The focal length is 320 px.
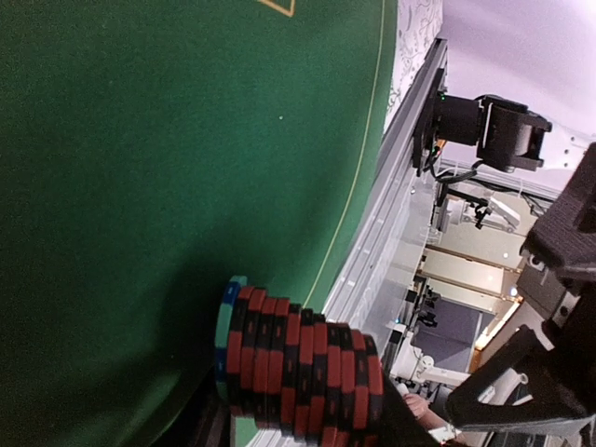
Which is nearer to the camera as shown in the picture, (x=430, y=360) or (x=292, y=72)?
(x=292, y=72)

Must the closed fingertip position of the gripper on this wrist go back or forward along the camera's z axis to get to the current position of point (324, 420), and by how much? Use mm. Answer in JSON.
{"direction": "back", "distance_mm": 30}

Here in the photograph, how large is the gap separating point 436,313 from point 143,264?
148.98 inches

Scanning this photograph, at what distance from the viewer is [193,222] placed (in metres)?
0.077

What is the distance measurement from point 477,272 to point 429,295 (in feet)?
4.581

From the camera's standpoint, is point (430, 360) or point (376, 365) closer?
point (376, 365)

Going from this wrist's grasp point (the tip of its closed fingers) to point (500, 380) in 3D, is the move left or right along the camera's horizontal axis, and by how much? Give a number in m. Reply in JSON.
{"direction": "right", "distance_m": 0.093}

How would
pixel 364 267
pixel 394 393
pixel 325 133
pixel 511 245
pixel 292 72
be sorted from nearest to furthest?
1. pixel 394 393
2. pixel 292 72
3. pixel 325 133
4. pixel 364 267
5. pixel 511 245

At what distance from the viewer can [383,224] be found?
0.878ft

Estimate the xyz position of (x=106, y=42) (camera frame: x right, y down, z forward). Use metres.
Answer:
(-0.034, -0.032, 0.045)

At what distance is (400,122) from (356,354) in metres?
0.237

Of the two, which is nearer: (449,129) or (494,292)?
(449,129)

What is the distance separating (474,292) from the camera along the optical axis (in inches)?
154.91

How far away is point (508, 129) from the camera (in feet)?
0.994

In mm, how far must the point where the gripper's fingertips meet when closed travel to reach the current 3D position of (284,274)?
46

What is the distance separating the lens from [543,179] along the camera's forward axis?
0.539 meters

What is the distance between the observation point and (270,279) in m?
0.119

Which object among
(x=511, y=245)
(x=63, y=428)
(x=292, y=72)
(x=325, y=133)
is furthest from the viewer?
(x=511, y=245)

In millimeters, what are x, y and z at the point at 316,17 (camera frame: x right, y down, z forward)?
(7, -74, 100)

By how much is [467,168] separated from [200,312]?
71.0 centimetres

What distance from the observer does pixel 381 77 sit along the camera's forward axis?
0.582ft

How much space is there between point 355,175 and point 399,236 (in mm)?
206

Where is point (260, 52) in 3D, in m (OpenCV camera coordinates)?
(-0.010, -0.048, 0.081)

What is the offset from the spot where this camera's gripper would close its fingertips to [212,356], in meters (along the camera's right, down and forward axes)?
(-0.028, -0.006, 0.003)

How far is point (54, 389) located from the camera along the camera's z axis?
1.88 inches

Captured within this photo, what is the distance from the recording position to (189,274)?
80 millimetres

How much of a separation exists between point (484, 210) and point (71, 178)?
103.0 cm
